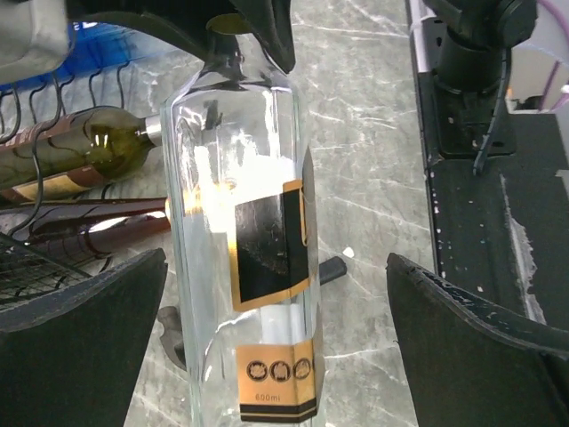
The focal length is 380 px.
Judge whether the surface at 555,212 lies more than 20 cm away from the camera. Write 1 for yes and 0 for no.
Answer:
1
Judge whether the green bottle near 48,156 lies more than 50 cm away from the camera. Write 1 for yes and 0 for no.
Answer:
0
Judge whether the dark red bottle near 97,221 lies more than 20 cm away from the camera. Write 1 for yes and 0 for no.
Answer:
1
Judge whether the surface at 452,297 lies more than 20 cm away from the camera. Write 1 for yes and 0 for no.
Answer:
0
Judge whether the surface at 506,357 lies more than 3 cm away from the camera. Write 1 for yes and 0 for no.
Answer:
1
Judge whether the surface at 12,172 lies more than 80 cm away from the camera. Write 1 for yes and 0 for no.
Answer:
0
